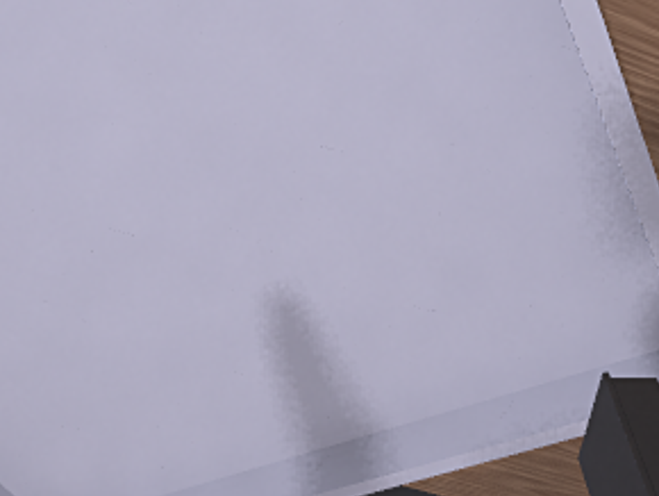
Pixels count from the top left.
The point at (537, 14) lies at roughly 231 mm from the camera.
From where the picture was taken, the tray at pixel (137, 98) is about 244 mm away.
Seen from the camera, the point at (55, 85) lies at a depth of 241 mm.
